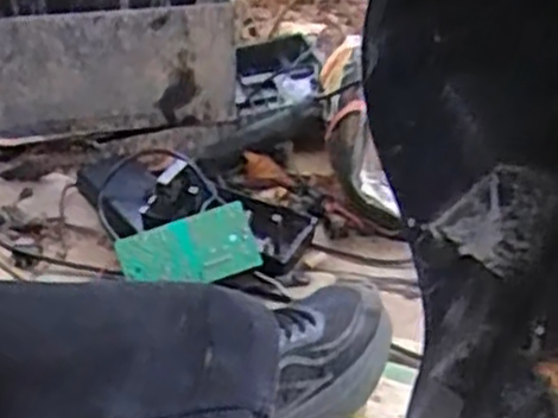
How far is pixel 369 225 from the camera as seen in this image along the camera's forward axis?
3.060 feet

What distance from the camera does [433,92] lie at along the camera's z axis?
0.817 feet

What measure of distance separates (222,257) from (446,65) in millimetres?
599

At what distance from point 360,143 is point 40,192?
0.39 meters

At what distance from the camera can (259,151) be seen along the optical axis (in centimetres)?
105.9

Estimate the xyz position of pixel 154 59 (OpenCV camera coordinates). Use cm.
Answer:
(-14.8, -17.8, 102.8)

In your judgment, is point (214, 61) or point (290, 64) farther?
point (290, 64)

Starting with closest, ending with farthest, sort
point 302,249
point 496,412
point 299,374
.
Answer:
point 496,412, point 299,374, point 302,249

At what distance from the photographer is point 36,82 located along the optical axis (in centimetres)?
102.7

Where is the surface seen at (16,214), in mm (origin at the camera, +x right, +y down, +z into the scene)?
(-301, 6, 976)

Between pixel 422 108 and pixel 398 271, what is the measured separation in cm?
63.2

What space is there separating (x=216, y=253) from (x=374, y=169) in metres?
0.21

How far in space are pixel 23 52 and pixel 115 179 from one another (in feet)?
0.61

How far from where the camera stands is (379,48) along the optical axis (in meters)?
0.22

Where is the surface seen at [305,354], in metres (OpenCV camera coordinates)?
(0.019, 0.105, 0.629)

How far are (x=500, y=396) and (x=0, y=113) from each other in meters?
0.87

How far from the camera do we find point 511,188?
0.27 metres

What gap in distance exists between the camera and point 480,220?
0.26 meters

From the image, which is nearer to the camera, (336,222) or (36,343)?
(36,343)

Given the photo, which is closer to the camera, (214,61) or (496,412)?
(496,412)

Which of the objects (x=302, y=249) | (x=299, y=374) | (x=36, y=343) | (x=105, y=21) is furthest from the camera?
(x=105, y=21)

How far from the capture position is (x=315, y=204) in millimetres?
975

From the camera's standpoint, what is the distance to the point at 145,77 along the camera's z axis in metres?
1.04
